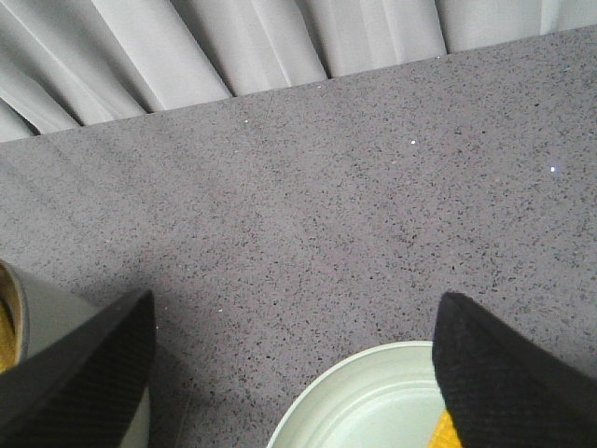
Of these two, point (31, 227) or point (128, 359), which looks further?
point (31, 227)

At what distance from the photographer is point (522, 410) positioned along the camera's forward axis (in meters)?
0.081

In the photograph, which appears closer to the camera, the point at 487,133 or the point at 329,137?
the point at 487,133

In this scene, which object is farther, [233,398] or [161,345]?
[161,345]

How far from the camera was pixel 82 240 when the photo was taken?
526 mm

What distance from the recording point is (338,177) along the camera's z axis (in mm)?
441

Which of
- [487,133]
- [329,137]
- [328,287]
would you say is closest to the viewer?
[328,287]

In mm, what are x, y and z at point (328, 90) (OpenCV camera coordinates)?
(34, -137, 526)

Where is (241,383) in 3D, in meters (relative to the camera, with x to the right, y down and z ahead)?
(-0.044, 0.130, 0.353)

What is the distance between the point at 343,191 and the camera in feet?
1.404

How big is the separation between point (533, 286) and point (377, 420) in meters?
0.137

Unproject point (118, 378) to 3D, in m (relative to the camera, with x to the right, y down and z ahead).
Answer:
(-0.038, 0.035, 0.098)

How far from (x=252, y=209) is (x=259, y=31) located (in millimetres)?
191

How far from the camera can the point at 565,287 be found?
306mm

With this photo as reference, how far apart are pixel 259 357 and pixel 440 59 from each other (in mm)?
342

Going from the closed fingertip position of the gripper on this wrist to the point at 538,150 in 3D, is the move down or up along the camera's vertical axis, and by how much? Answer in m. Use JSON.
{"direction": "up", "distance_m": 0.079}

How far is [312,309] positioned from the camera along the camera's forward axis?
36.7 centimetres

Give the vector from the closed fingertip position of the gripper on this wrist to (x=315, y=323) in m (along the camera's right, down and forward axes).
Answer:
(0.013, 0.057, 0.238)

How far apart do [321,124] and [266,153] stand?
6.7cm

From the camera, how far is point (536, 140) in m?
0.385

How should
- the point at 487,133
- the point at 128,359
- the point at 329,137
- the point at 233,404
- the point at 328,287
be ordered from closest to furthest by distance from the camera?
the point at 128,359
the point at 233,404
the point at 328,287
the point at 487,133
the point at 329,137

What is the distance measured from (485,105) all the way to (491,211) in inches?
4.75

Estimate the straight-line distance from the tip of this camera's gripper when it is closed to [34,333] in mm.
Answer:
213

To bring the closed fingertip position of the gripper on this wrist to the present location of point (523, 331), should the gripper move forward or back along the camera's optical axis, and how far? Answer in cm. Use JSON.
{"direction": "forward", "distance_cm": 17.7}

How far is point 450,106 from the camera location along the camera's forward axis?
44.3 cm

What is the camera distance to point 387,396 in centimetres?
29.3
